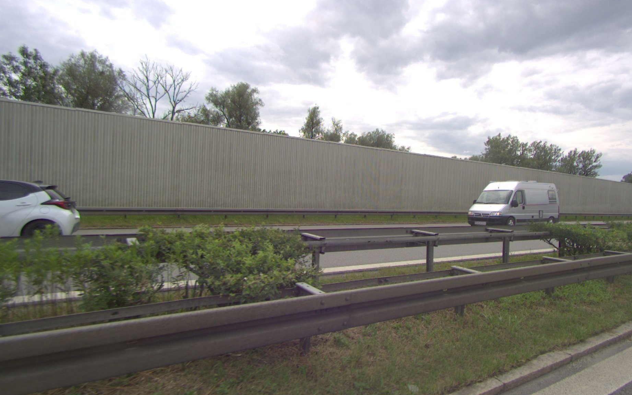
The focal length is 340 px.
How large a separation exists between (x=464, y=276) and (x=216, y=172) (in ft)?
49.0

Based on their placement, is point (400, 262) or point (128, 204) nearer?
point (400, 262)

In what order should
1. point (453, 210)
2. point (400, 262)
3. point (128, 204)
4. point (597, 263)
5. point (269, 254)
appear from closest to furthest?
point (269, 254), point (597, 263), point (400, 262), point (128, 204), point (453, 210)

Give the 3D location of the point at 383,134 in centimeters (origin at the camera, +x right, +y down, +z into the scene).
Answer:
(1191, -1072, 5987)

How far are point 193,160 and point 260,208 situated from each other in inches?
151

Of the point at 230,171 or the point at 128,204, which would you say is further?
the point at 230,171

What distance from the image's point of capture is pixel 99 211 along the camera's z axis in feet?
26.4

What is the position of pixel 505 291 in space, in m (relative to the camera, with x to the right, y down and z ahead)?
(2.09, 1.00, 3.69)

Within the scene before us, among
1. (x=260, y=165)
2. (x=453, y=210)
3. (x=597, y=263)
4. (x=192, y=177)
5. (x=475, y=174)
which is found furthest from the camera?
(x=475, y=174)

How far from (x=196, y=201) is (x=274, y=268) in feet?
48.4

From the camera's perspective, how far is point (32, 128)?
43.3ft

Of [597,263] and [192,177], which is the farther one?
[192,177]

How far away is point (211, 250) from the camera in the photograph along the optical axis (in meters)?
2.94

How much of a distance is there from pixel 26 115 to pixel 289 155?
11.1 m

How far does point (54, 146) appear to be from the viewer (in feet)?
44.5

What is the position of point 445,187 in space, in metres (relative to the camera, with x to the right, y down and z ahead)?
(9.69, -0.73, 25.12)

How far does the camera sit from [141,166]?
594 inches

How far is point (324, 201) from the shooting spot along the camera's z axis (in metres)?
19.8

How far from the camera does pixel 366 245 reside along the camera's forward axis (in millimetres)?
5023

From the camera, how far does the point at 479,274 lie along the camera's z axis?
337cm

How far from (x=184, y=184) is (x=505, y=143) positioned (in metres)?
76.7

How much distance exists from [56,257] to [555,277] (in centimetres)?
528

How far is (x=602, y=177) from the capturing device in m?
39.8
